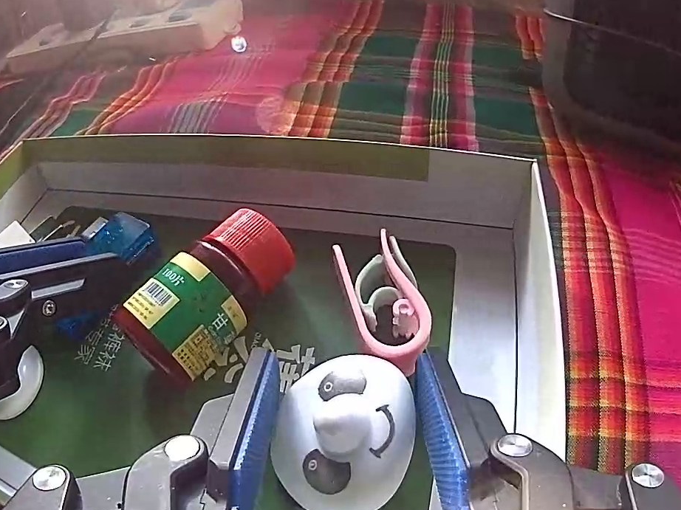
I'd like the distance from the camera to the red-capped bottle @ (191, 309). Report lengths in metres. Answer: ~0.123 m
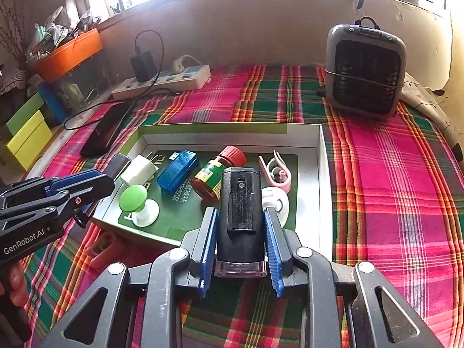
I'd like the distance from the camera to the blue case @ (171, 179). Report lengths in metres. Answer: ~0.215 m
